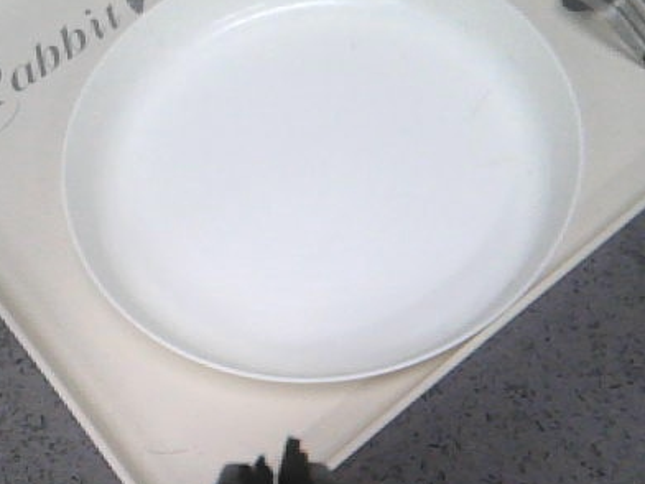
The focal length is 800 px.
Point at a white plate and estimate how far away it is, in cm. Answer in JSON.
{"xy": [320, 176], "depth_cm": 30.9}
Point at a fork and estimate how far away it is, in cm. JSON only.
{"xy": [637, 12], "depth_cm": 32.0}
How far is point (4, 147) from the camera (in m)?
0.334
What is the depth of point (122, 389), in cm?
28.4
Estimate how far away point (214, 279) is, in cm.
29.6
